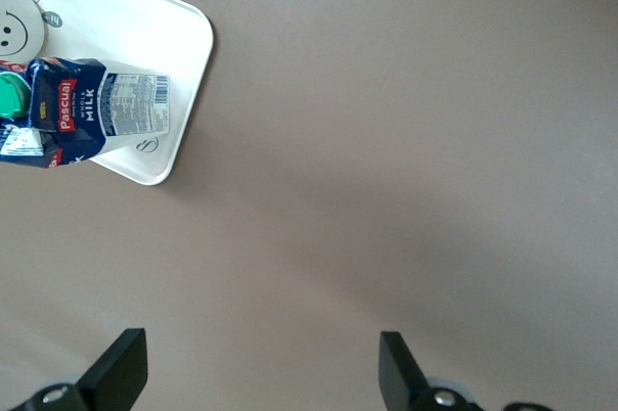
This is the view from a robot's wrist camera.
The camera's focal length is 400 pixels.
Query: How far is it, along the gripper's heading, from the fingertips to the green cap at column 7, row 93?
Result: 0.140 m ahead.
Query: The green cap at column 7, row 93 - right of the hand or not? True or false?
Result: False.
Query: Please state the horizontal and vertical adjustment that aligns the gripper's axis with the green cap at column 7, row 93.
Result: Shift 0.197 m left and 0.120 m up.
